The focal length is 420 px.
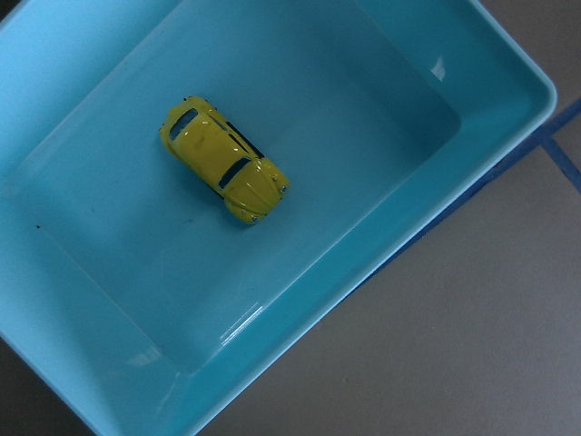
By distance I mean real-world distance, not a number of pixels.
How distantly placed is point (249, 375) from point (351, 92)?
8.61 inches

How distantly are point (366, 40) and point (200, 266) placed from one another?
8.69 inches

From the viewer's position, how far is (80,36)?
28.0cm

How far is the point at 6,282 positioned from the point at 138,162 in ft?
0.408

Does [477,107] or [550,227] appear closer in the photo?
[477,107]

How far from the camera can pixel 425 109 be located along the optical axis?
0.327 m

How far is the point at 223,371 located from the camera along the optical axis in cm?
29.2

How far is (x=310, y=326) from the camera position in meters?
0.240

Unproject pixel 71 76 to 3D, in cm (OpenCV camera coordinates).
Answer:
(-16.0, -10.2, 30.4)

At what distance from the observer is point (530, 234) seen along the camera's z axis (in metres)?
0.335

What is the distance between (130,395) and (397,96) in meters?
0.291

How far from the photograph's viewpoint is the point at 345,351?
34.7 centimetres

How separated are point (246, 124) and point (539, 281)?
0.874 ft

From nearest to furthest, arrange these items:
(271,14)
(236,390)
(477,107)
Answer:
(236,390)
(477,107)
(271,14)

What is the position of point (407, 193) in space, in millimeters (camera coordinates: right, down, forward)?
(84, -17, 307)

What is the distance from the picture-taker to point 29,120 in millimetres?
305

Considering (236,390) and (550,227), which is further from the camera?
(550,227)

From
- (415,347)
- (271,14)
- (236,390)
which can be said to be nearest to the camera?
(236,390)

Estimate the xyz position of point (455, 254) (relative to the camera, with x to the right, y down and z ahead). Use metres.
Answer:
(0.132, 0.031, 0.338)

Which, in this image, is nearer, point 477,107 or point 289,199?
point 477,107

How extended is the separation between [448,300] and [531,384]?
10.0 cm

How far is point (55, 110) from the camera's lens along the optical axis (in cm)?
31.9

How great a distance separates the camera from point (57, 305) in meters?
0.295
